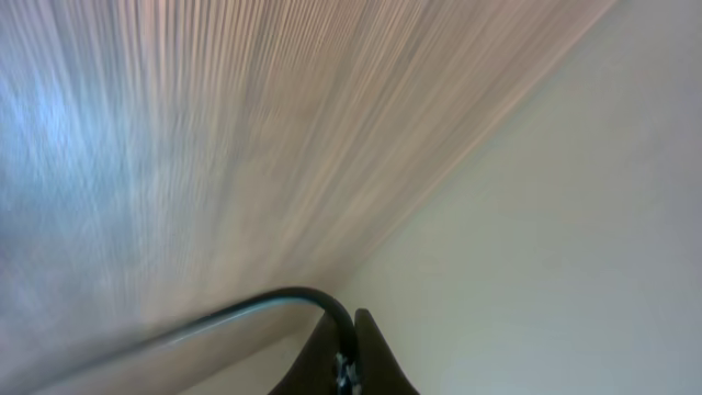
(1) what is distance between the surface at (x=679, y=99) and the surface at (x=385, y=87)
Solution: about 27.4 centimeters
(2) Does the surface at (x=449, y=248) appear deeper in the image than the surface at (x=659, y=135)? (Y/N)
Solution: Y
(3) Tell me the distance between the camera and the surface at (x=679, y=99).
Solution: about 30.8 centimeters
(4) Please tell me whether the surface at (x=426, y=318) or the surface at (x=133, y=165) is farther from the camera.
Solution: the surface at (x=426, y=318)
